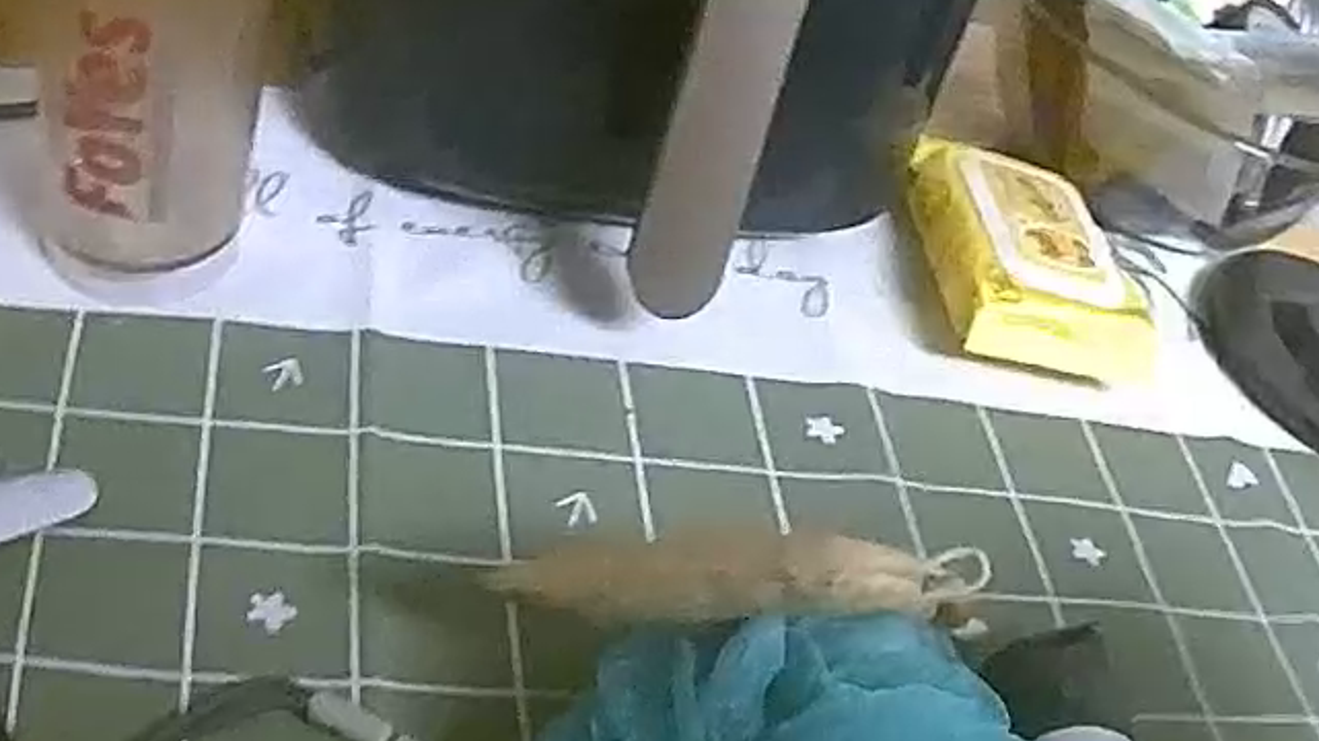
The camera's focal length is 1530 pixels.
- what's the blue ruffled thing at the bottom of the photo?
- it looks like a bunched-up mesh bath puff or some similar gauzy material.
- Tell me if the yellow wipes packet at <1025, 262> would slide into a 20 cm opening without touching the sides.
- Yes
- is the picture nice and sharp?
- no, it's fairly soft and blurry, with smeared detail in places.
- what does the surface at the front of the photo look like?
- it's a green surface with a white grid and little white shapes like stars and arrows.
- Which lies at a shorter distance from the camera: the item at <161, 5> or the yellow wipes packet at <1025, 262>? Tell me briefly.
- The item at <161, 5>, it seems.
